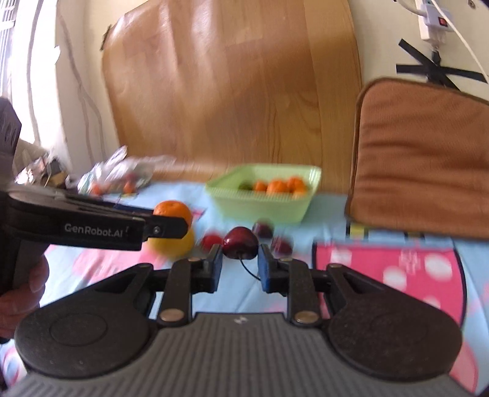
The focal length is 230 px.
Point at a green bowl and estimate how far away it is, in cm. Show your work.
Location: (260, 208)
Opposite edges: (207, 192), (313, 195)
Apparent size = sqrt((313 - 207)^2 + (195 - 192)^2) = 106 px
Actual size: about 15.3 cm
Distance = focal length * actual size / apparent size = 230 * 15.3 / 106 = 33.2 cm
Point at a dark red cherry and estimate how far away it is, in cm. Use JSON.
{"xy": [240, 243], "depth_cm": 14.0}
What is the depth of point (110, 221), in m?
0.102
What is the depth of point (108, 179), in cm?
53.9
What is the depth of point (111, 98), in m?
0.647
